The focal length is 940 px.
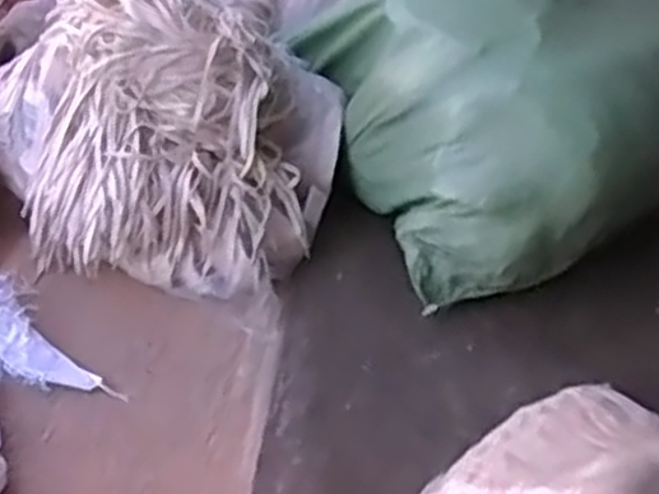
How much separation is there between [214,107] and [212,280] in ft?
0.798

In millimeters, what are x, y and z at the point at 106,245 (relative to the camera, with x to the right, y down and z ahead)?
(-303, -1, 1242)

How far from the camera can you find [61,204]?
1.264m

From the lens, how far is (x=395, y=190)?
1.414 m

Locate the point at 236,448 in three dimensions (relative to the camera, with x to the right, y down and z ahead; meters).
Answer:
(-0.116, 0.235, 1.137)

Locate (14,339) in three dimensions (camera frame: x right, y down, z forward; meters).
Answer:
(-0.401, 0.119, 1.160)

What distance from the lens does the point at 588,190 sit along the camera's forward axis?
131.3cm

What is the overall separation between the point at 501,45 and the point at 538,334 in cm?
41.2

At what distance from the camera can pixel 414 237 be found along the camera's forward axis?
1.366 metres

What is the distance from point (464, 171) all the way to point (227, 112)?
334 millimetres

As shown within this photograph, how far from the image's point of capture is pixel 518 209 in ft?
4.329

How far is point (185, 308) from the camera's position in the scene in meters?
1.311

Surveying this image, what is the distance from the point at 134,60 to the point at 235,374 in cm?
45.5

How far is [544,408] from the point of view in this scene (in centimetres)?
112.7

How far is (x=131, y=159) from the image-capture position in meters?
1.255

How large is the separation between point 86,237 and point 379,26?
0.550 m

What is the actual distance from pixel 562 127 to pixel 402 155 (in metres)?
0.221

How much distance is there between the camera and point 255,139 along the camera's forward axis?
135.1 cm
